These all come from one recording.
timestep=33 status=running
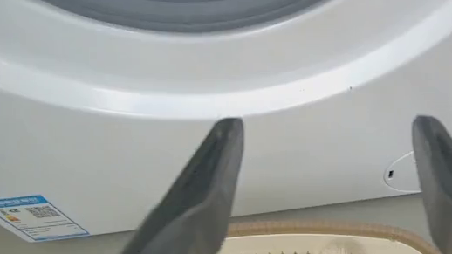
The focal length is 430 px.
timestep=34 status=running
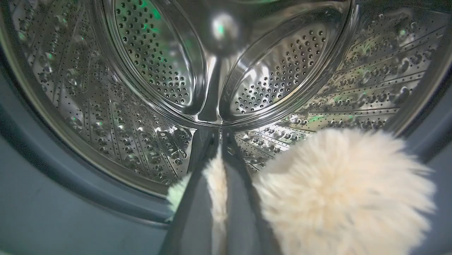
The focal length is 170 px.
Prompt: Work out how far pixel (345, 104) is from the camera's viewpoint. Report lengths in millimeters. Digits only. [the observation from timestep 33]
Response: 363

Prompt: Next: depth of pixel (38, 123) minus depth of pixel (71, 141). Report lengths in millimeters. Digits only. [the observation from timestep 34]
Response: -24

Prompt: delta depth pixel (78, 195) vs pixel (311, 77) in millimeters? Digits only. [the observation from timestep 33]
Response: 145

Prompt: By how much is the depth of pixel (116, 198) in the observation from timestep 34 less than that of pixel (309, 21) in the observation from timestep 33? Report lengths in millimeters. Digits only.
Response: 156

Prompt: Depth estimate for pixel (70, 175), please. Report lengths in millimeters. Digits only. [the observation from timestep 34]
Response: 143

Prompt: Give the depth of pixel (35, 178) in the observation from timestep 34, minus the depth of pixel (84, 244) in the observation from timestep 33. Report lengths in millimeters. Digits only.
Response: -503

